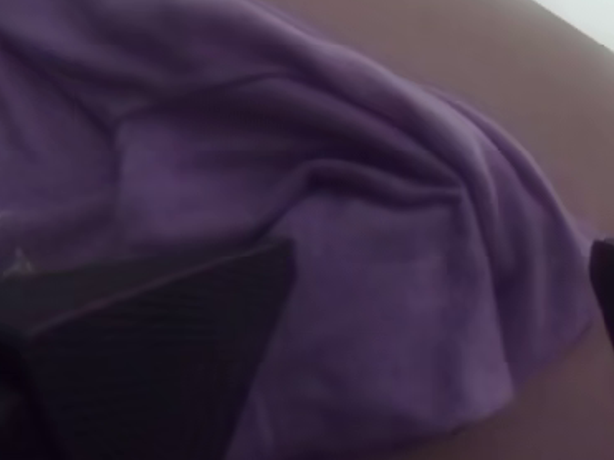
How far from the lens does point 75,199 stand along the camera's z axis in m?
0.223

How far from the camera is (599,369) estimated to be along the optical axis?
0.182m

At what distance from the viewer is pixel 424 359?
17.8 cm

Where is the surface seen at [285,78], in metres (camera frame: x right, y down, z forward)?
(-0.008, -0.051, 0.190)

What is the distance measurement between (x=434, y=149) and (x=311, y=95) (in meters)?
0.045

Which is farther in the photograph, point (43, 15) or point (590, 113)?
point (43, 15)

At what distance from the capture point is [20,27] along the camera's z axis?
0.239 m

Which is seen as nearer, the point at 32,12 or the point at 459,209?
the point at 459,209

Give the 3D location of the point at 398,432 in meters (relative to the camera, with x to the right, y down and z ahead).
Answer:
(0.027, 0.070, 0.184)

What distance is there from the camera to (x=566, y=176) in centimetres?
19.5

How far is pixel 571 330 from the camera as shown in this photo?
18.1 cm

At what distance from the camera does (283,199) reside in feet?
0.639

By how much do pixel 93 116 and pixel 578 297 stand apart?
0.202 m

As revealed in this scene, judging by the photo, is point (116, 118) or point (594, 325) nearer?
point (594, 325)

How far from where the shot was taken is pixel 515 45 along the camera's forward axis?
0.207 meters

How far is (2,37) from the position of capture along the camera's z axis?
24.5 cm

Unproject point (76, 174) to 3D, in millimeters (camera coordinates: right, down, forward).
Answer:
(-98, -18, 226)

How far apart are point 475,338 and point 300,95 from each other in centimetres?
9.9

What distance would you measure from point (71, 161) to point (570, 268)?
0.654 ft

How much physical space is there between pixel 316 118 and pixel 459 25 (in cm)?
7.7
